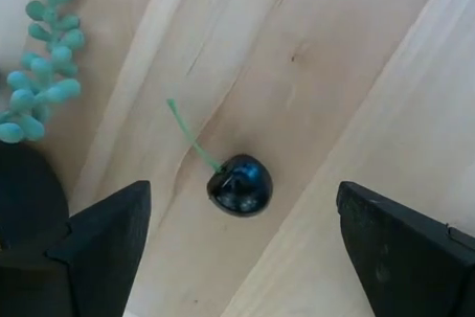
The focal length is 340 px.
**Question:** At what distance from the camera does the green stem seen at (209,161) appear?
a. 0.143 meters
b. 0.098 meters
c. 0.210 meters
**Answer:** a. 0.143 meters

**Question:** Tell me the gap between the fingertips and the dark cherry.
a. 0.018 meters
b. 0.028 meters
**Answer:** a. 0.018 meters

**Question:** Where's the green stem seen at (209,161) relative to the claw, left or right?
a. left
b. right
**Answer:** a. left

